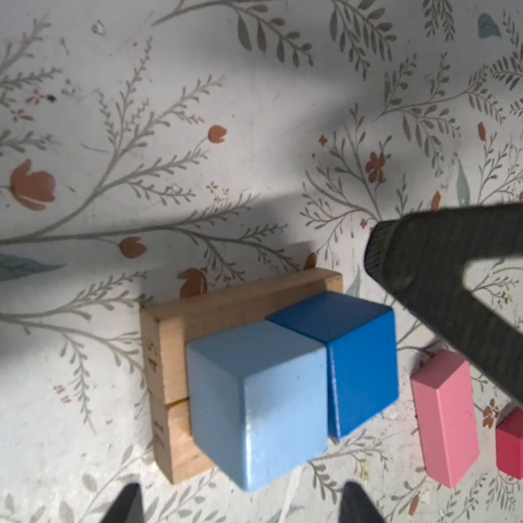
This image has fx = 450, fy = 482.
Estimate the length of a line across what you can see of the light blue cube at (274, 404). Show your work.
True size ~ 3.9 cm
Edge pixels: (190, 410), (327, 401)
Size in pixels = sqrt((327 - 190)**2 + (410 - 401)**2) = 137 px
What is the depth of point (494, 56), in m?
0.233
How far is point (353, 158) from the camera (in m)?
0.183
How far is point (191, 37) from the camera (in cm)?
13.7
